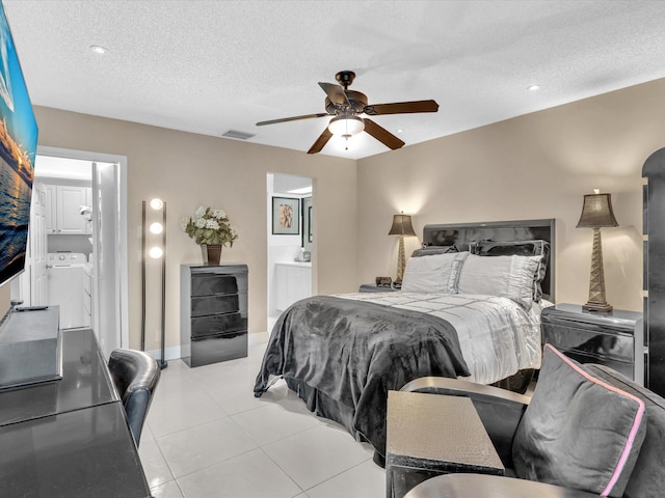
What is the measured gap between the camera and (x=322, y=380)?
2658mm

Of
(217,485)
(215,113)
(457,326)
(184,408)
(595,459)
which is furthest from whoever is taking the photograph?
(215,113)

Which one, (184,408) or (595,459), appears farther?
(184,408)

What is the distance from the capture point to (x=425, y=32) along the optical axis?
2.31 m

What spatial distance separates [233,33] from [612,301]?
11.4 ft

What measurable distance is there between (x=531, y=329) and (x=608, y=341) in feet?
1.65

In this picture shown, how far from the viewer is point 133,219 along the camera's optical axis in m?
3.96

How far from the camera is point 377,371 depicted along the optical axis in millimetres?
2189

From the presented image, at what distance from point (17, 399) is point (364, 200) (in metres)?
4.99

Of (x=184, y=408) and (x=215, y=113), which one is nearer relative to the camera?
(x=184, y=408)

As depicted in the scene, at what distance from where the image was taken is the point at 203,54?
2.54 m

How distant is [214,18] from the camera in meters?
2.15

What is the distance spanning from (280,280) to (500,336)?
4.37 m

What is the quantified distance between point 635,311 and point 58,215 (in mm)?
7222

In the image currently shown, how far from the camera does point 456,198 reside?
4.42 meters

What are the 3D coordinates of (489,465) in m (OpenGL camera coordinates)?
(0.43, -0.59, -1.04)

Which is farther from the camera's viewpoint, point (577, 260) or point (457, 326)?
point (577, 260)

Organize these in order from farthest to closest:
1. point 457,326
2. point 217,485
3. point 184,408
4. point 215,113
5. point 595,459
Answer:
point 215,113
point 184,408
point 457,326
point 217,485
point 595,459

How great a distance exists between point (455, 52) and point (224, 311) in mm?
3214

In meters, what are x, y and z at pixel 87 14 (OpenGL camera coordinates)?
(-1.34, 1.29, -2.11)

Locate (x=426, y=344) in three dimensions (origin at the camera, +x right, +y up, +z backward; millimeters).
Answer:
(541, -553, -2219)

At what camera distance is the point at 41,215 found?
194 inches

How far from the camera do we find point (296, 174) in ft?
16.8
